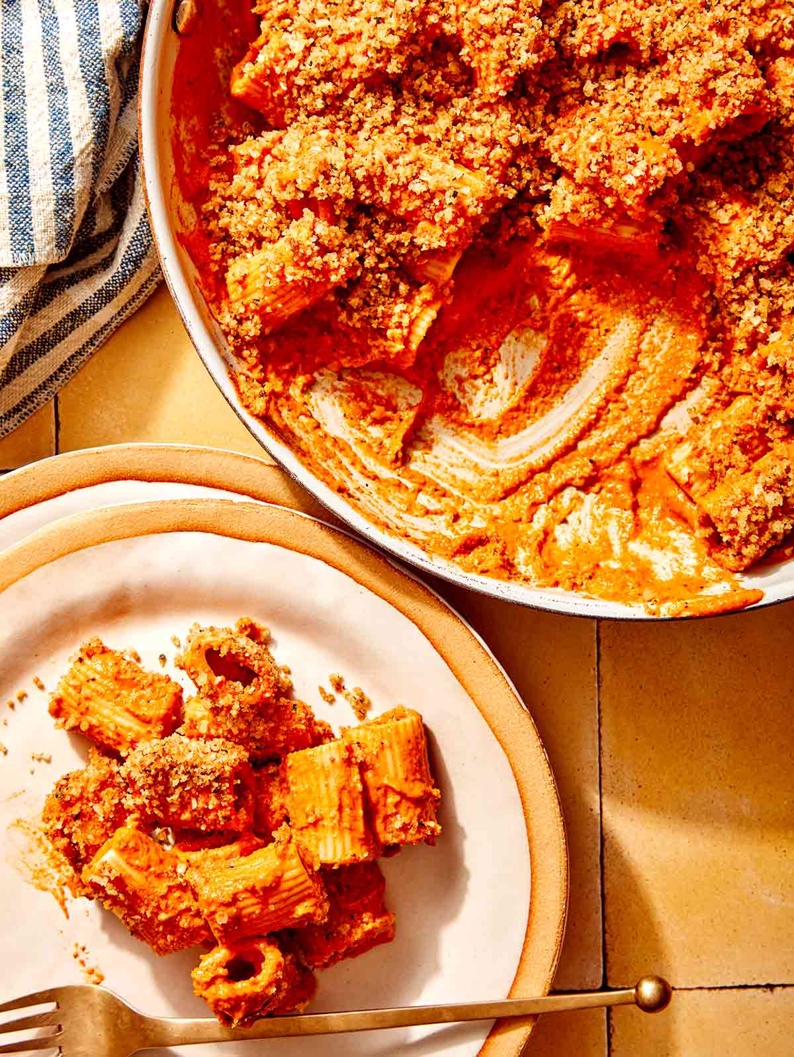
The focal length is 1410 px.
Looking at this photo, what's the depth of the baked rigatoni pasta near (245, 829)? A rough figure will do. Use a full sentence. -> Seen from the camera, the baked rigatoni pasta near (245, 829) lies at a depth of 431 millimetres.
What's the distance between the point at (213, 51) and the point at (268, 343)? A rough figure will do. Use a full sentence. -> The distance of the point at (213, 51) from the point at (268, 343) is about 90 millimetres.
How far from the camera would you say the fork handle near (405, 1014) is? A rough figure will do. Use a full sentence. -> The distance between the lens and the fork handle near (405, 1014) is 437 millimetres.
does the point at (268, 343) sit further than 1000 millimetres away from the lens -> No.
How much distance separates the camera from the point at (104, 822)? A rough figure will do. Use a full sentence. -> The camera sees the point at (104, 822) at a depth of 430 millimetres.
